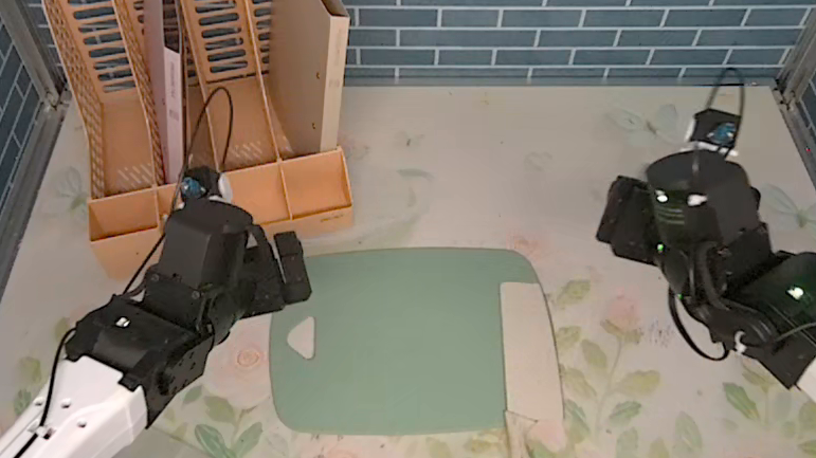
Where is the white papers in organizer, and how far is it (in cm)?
(166, 66), 86.1 cm
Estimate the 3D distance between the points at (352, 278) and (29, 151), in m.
0.57
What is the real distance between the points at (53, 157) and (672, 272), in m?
0.90
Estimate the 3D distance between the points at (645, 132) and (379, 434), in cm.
60.8
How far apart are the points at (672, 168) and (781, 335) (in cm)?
13.9
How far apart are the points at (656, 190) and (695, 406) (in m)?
0.46
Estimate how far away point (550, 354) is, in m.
0.94
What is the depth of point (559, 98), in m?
1.23
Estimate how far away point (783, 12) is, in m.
1.17
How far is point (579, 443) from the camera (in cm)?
88.0
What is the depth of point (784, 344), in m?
0.51
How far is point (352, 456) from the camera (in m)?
0.87
